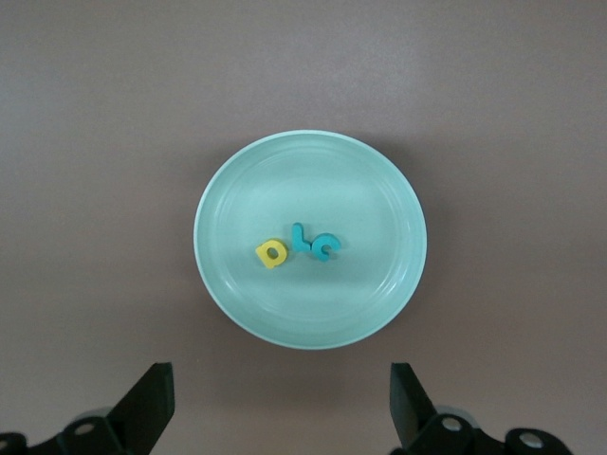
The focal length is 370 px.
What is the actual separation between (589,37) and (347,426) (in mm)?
414

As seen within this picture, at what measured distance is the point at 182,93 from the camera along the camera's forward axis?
30.5 cm

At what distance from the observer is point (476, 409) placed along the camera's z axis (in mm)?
382

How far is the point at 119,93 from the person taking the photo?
308 millimetres

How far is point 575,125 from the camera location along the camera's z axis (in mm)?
296

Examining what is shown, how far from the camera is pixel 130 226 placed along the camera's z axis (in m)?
0.343

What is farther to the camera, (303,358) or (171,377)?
(303,358)

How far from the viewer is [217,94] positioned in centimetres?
30.4

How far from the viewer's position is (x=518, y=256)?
33.1cm

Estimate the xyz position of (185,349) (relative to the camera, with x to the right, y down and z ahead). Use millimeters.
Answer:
(-126, 122, 380)

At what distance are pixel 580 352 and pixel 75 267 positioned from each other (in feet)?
1.648

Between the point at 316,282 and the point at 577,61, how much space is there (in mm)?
275

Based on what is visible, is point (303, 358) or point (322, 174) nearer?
point (322, 174)

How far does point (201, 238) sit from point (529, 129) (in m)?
0.289

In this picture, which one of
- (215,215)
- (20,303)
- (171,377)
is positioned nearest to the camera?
(171,377)

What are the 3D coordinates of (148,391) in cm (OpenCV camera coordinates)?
(-5.5, 5.5, 12.6)

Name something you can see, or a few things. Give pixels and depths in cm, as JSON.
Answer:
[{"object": "green plate", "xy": [313, 171], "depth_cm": 31.3}]

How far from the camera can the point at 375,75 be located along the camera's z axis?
293 millimetres
